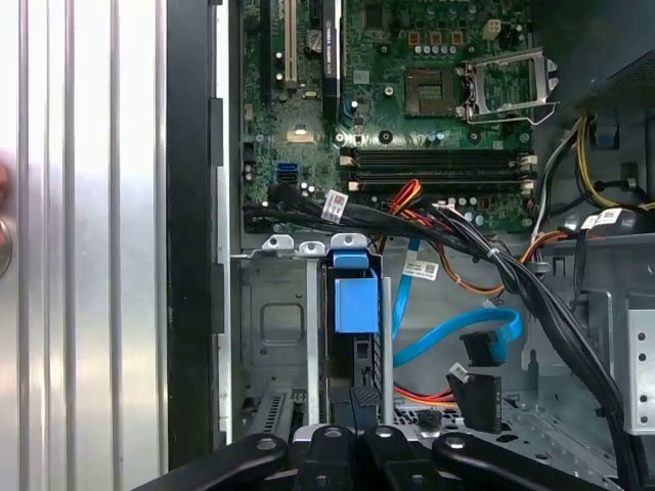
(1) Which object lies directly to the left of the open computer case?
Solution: A ridged, silvery metal surface lies to the left of the case.
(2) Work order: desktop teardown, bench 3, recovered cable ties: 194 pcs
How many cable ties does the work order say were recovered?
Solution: 194 pcs
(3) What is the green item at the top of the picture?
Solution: It is a computer motherboard.
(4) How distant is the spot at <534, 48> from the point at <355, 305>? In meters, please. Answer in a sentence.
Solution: The segment joining the point at <355, 305> and the spot at <534, 48> has a length of 0.297 m.
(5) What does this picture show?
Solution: It shows a top-down view of an open desktop computer case with a green motherboard, bundled cables and a blue ribbon-like cable, with a black gripper at the bottom edge.
